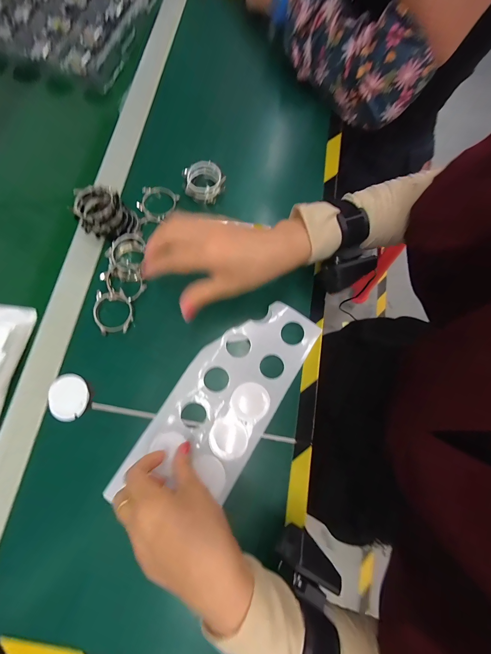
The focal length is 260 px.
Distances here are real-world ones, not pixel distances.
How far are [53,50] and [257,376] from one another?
0.59 metres

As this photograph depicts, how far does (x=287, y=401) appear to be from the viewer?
301 millimetres

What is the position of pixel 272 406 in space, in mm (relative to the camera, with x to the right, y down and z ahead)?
(31, 91, 296)

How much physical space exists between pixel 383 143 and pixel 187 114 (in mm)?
443

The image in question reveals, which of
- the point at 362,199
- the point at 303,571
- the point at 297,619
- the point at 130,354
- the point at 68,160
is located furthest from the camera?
the point at 68,160

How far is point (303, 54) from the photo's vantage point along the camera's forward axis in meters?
0.39

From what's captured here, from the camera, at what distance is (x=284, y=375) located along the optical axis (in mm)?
307

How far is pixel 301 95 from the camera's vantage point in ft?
1.42

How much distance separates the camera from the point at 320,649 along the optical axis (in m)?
0.19

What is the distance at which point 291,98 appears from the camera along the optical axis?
450 mm

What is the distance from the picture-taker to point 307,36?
379mm

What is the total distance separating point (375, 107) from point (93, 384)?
0.53 meters

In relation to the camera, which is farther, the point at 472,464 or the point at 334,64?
the point at 334,64

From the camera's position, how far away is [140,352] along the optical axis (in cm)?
33.3

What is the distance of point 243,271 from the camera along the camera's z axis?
245 millimetres

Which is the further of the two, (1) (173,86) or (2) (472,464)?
(1) (173,86)

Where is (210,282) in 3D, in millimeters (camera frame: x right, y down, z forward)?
(-33, -42, 248)

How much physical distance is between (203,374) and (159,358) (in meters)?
0.08

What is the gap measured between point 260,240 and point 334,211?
0.08 m

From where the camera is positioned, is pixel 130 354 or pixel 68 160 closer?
pixel 130 354

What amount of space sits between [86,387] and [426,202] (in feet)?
1.33

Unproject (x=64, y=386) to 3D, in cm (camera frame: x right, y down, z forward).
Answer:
(-20.2, 6.6, 29.1)

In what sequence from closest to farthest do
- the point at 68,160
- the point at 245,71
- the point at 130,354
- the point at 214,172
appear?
the point at 130,354 → the point at 214,172 → the point at 245,71 → the point at 68,160
